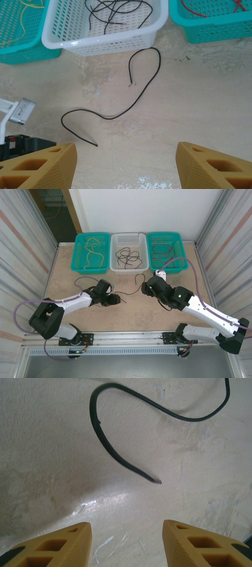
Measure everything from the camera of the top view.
<question>What's the depth of the desk at [196, 118] in this frame?</question>
<answer>Looks like 29.2 centimeters.</answer>
<question>Which is the far one, point [202, 13] or the white basket at [102, 41]?</question>
<answer>Point [202, 13] is the farther one.</answer>
<question>Work out how far point [79, 19] is from the camera's viewpoint.</question>
<answer>Somewhere near 42.8 centimeters.</answer>
<question>Depth check: is point [13, 132] in front of point [128, 118] from the camera's point of view? Write 1 for yes and 0 for no.</question>
<answer>0</answer>
<question>How far is point [202, 13] from point [123, 136]?</question>
<answer>They're about 32.8 centimeters apart.</answer>
